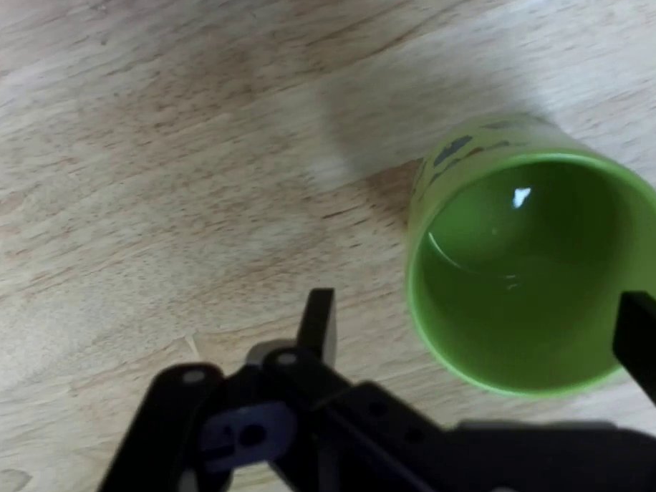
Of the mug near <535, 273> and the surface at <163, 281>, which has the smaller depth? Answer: mug near <535, 273>
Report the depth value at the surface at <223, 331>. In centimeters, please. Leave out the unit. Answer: 29.8
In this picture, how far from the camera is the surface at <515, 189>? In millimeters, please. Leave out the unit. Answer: 237
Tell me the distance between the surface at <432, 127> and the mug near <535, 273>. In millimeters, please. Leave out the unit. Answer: 83
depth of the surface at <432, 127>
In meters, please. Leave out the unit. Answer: 0.239
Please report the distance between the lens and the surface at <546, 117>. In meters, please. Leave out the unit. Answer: 0.230
